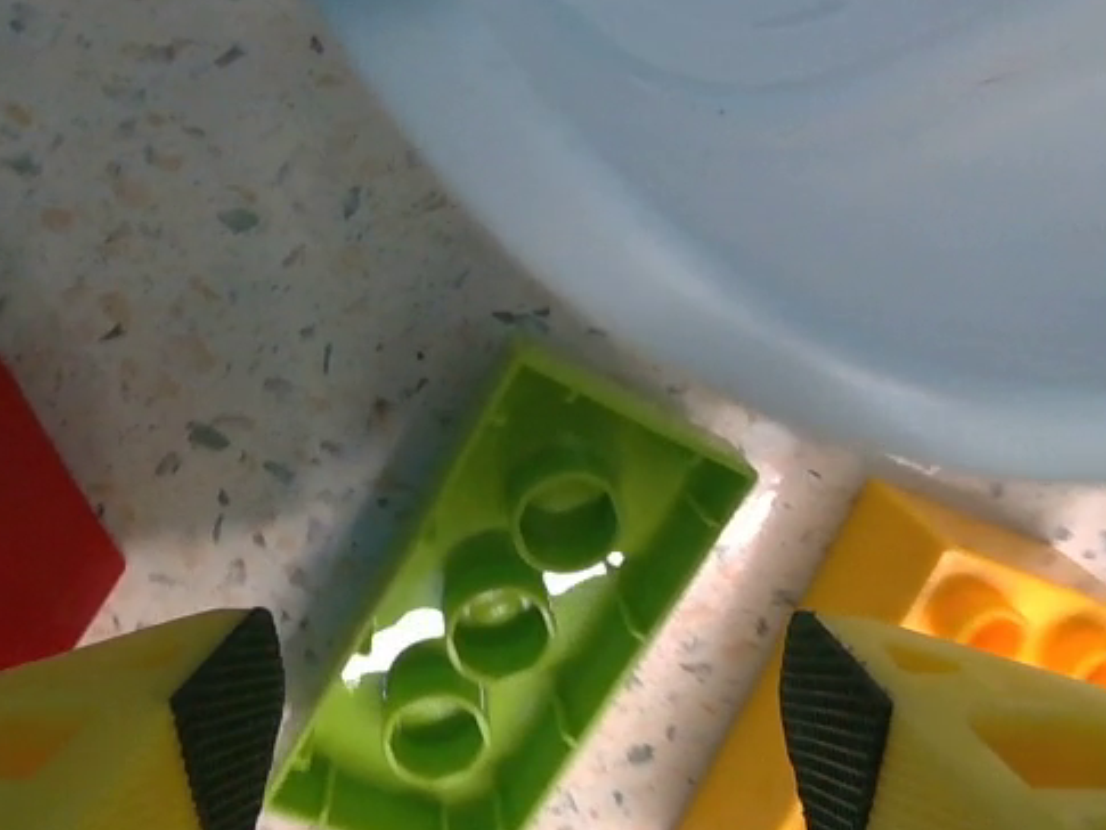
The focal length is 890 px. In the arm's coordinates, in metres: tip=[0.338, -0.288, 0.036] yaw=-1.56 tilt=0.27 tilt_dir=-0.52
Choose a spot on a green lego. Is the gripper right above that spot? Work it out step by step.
Green lego: at (578, 509)
Where the gripper would land: (519, 605)
Offset right in the image ≈ 0.007 m
Offset up in the image ≈ 0.011 m
Image right, in the arm's axes = (cos(yaw), sin(yaw)) = (cos(-1.56), sin(-1.56)) = (0.011, -1.000)
Image up, in the arm's axes = (-sin(yaw), cos(yaw)) = (1.000, 0.011)
Move = offset right * image right + offset up * image up = 0.007 * (0.011, -1.000) + 0.011 * (1.000, 0.011) = (0.011, -0.007) m
New position = tip + move = (0.338, -0.288) + (0.011, -0.007) = (0.349, -0.295) m
Length of the move = sqrt(0.011^2 + (-0.007)^2) = 0.013 m
Lined up (within 0.02 m)? 0.013 < 0.02, so yes
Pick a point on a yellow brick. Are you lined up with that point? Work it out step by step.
Yellow brick: at (917, 566)
Where the gripper would land: (519, 605)
Offset right in the image ≈ 0.046 m
Offset up in the image ≈ 0.005 m
Image right, in the arm's axes = (cos(yaw), sin(yaw)) = (cos(-1.56), sin(-1.56)) = (0.011, -1.000)
Image up, in the arm's axes = (-sin(yaw), cos(yaw)) = (1.000, 0.011)
Move = offset right * image right + offset up * image up = 0.046 * (0.011, -1.000) + 0.005 * (1.000, 0.011) = (0.006, -0.046) m
New position = tip + move = (0.338, -0.288) + (0.006, -0.046) = (0.344, -0.334) m
Length of the move = sqrt(0.006^2 + (-0.046)^2) = 0.046 m
Lined up (within 0.02 m)? 0.046 >= 0.02, so no
